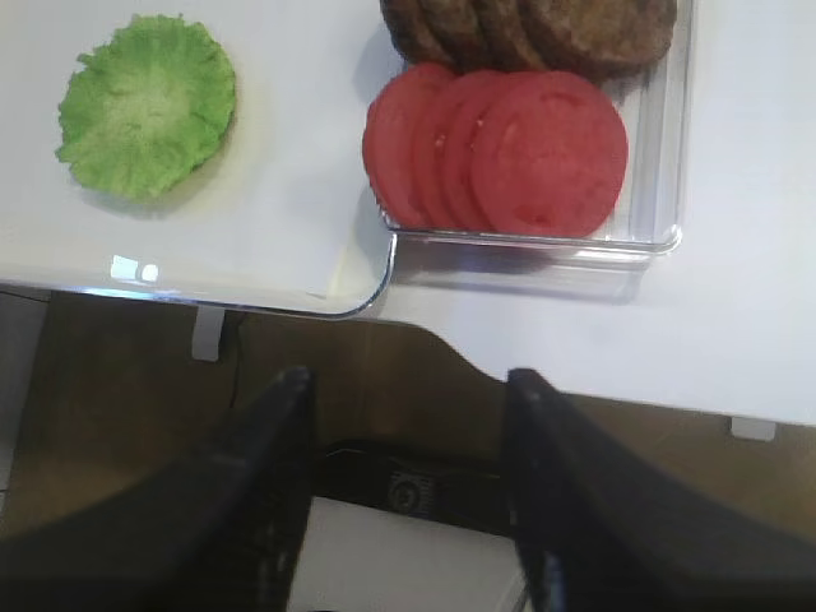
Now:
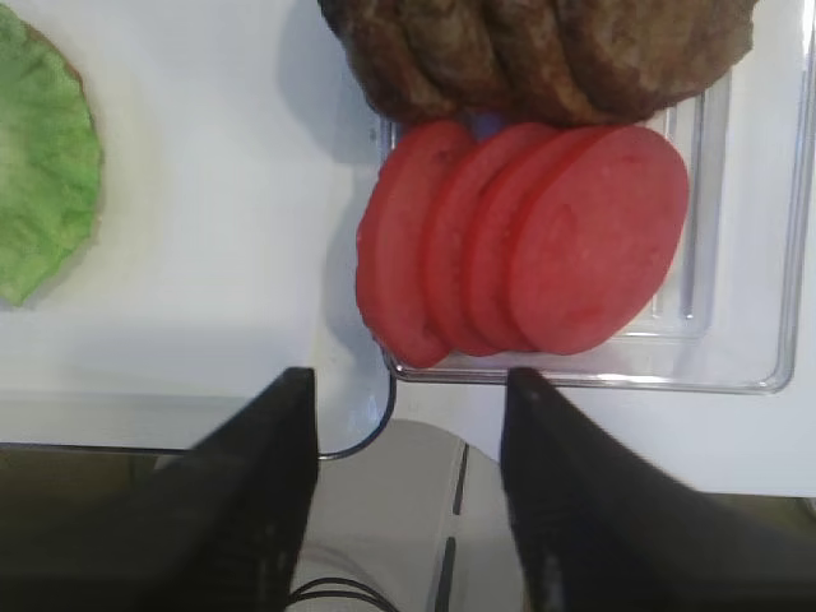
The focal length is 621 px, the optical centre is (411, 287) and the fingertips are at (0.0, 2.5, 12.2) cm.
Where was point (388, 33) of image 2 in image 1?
[408, 0]
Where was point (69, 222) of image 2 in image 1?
[203, 147]
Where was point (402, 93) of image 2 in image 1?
[412, 35]
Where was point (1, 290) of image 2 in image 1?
[150, 191]
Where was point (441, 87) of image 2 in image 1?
[442, 41]
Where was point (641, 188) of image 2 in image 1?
[582, 123]
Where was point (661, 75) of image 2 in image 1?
[591, 42]
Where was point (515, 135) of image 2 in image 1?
[488, 75]
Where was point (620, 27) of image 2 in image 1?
[556, 3]
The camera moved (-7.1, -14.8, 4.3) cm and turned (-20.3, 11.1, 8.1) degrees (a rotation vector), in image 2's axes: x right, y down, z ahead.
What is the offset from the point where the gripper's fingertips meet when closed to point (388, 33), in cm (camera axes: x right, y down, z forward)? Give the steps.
Same point in image 1: (408, 0)
Lens distortion: small
With the camera's turn undone = (408, 0) rotated by (20.3, -11.1, -8.1) degrees = (193, -338)
Disparity in y = -338 - 33 = -371 px
Pixels from centre = -338 - 287 = -625 px
Depth = (focal length · move down - pixels from centre · move ahead) / disparity = (621 · (-14.8) - (-625) · 4.3) / (-371) = (-9190.8 - (-2687.5)) / (-371) = -6503.3 / (-371) = 17.5 cm
Right of the camera = (x - centre x) · depth / focal length = (388 - 411) · 17.5 / 621 = -0.6 cm
Down from the camera = (y - centre y) · depth / focal length = (33 - 287) · 17.5 / 621 = -7.2 cm
From the fingertips = (right, down, depth) - fingertips = (-0.6, -7.2, 17.5) - (0.0, 2.5, 12.2) = (-0.6, -9.7, 5.3) cm
Between the fingers? no
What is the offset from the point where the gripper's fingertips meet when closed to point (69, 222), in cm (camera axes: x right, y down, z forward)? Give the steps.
Same point in image 1: (203, 147)
Lens distortion: small
With the camera's turn undone = (203, 147) rotated by (20.3, -11.1, -8.1) degrees = (-33, -95)
Disparity in y = -95 - 222 = -317 px
Pixels from centre = -95 - 287 = -382 px
Depth = (focal length · move down - pixels from centre · move ahead) / disparity = (621 · (-14.8) - (-382) · 4.3) / (-317) = (-9190.8 - (-1642.6)) / (-317) = -7548.2 / (-317) = 23.8 cm
Right of the camera = (x - centre x) · depth / focal length = (69 - 411) · 23.8 / 621 = -13.1 cm
Down from the camera = (y - centre y) · depth / focal length = (222 - 287) · 23.8 / 621 = -2.5 cm
From the fingertips = (right, down, depth) - fingertips = (-13.1, -2.5, 23.8) - (0.0, 2.5, 12.2) = (-13.1, -5.0, 11.6) cm
Between the fingers? no
